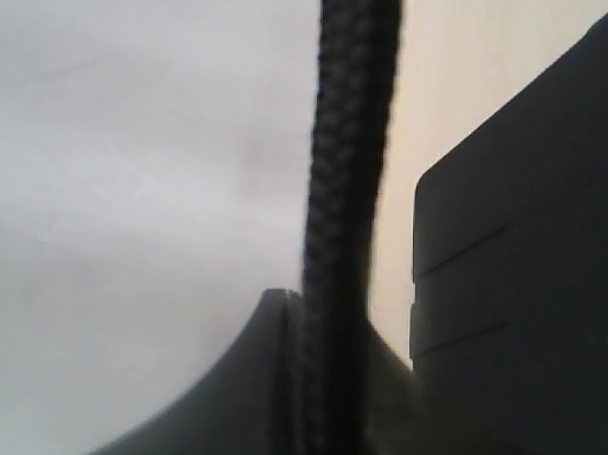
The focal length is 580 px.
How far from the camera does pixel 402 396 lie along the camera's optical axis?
7.6cm

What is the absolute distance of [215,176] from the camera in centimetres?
50.7

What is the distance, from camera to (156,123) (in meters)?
0.50

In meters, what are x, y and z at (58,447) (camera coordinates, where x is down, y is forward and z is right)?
(0.154, 0.423, -0.172)

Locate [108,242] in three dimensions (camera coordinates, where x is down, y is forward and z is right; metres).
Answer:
(0.012, 0.463, -0.154)

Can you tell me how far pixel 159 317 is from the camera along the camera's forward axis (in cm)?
46.6

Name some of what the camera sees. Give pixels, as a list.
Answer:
- case (566,278)
- black cord (347,183)

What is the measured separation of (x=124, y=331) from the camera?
45.5cm

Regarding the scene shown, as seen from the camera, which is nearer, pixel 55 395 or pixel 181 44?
pixel 55 395

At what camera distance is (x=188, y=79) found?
51.9 cm

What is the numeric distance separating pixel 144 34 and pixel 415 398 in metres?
0.51

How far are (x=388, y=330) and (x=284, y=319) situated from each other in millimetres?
344

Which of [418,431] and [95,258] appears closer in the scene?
[418,431]

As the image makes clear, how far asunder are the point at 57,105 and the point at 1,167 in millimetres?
66

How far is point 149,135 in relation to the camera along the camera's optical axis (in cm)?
49.5

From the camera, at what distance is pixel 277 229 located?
0.52 metres

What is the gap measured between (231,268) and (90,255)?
0.363ft
